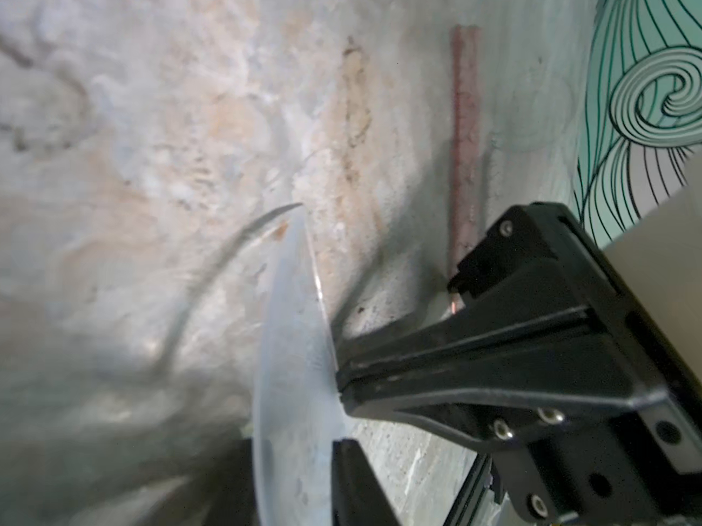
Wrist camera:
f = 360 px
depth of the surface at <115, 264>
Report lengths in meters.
0.061 meters.
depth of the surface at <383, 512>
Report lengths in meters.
0.072 meters.
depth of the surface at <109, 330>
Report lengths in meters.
0.061 meters.
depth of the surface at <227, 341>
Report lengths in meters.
0.085 meters.
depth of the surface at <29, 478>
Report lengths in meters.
0.054 meters.
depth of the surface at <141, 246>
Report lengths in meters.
0.064 meters.
